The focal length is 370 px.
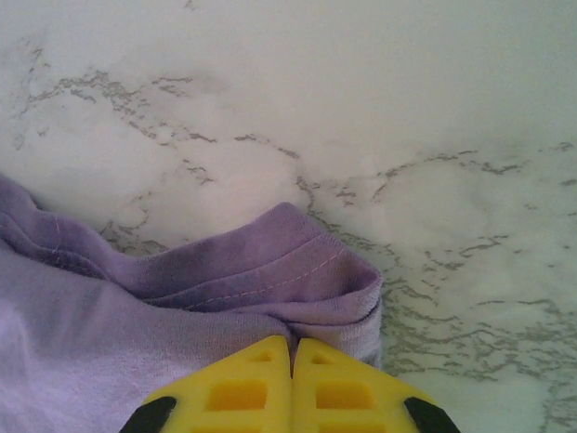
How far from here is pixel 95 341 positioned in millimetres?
106

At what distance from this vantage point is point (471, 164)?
0.08 metres

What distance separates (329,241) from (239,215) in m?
0.03

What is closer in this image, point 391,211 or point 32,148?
point 391,211

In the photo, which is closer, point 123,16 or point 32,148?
point 123,16

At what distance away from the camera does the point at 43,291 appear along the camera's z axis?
4.60 inches

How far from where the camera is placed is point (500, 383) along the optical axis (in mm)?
80

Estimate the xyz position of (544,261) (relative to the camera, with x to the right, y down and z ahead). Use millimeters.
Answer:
(53, 9, 75)

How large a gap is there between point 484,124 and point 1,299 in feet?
0.49

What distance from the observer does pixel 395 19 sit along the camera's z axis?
8.2 centimetres

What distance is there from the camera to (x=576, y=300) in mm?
73

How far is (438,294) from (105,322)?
0.09m

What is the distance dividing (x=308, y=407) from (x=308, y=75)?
7.4 centimetres

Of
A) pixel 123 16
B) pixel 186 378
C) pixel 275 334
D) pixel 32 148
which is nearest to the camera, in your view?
pixel 186 378

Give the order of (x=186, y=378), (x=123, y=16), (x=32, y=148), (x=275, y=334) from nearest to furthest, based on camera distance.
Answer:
(x=186, y=378) < (x=275, y=334) < (x=123, y=16) < (x=32, y=148)

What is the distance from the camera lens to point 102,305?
11.0 centimetres

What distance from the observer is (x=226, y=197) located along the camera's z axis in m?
0.10

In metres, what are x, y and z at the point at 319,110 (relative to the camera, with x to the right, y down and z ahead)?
(0.008, -0.026, 0.091)

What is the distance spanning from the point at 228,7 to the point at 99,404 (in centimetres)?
12.5

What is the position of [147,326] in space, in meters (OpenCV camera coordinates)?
(-0.039, 0.031, 0.102)

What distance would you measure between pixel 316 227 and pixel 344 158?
0.02 meters

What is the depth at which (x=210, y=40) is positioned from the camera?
0.10 m

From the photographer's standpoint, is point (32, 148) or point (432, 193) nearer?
point (432, 193)
